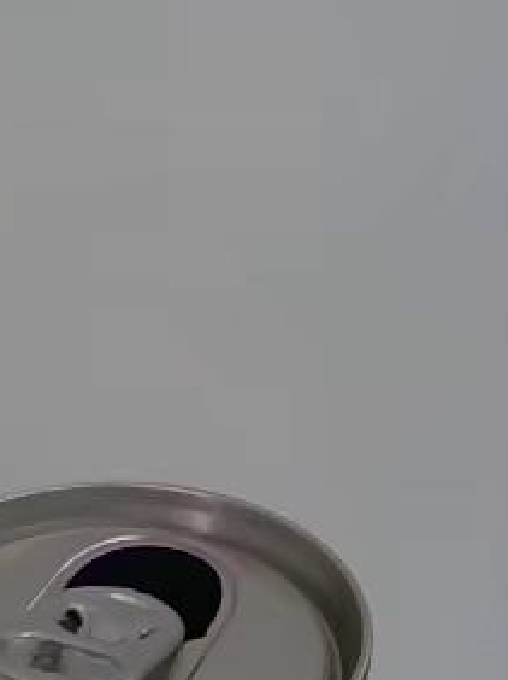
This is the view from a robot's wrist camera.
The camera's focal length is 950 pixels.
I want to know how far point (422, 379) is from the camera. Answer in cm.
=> 40.8 centimeters
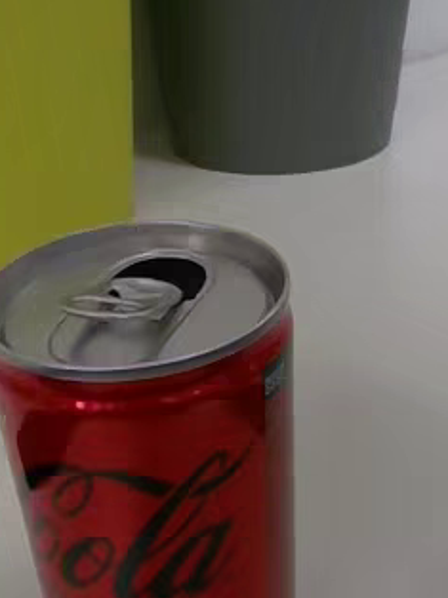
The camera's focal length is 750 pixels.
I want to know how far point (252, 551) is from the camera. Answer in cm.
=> 13.0 centimeters
